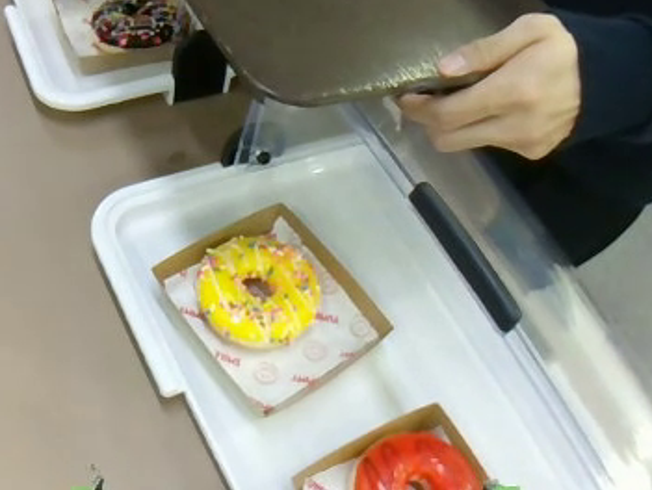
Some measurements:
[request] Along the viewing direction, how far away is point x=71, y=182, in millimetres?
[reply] Around 553 millimetres.
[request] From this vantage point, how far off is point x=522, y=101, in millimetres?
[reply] Somewhere near 378 millimetres.
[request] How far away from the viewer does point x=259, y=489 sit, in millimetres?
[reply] Looks like 432 millimetres.
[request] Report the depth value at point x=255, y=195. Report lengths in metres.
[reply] Maybe 0.575 metres.
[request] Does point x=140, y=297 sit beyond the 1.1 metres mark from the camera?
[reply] no
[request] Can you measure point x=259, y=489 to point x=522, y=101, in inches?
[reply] Looks like 11.9 inches.
